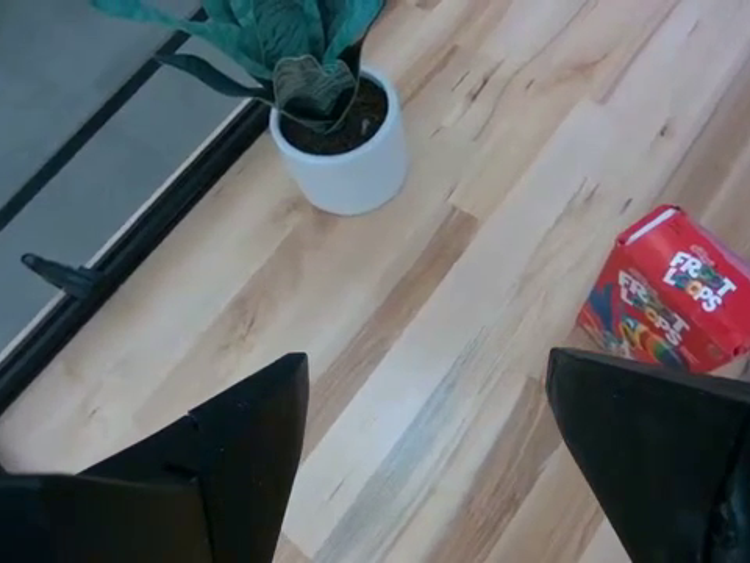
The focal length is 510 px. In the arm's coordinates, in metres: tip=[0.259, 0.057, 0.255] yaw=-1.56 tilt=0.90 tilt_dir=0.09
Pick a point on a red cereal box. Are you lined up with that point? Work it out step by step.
Red cereal box: pixel (682, 307)
Where the gripper would land if it went straight down: (440, 520)
Offset right in the image ≈ 0.123 m
Offset up in the image ≈ 0.077 m
Image right, in the arm's axes = (cos(yaw), sin(yaw)) = (cos(-1.56), sin(-1.56)) = (0.011, -1.000)
Image up, in the arm's axes = (-sin(yaw), cos(yaw)) = (1.000, 0.011)
Move = offset right × image right + offset up × image up = 0.123 × (0.011, -1.000) + 0.077 × (1.000, 0.011) = (0.078, -0.122) m
Target = tip + move = (0.259, 0.057) + (0.078, -0.122) = (0.337, -0.065) m
Length of the move = √(0.078² + (-0.122)²) = 0.145 m
Lined up (within 0.02 m)? 0.145 ≥ 0.02, so no
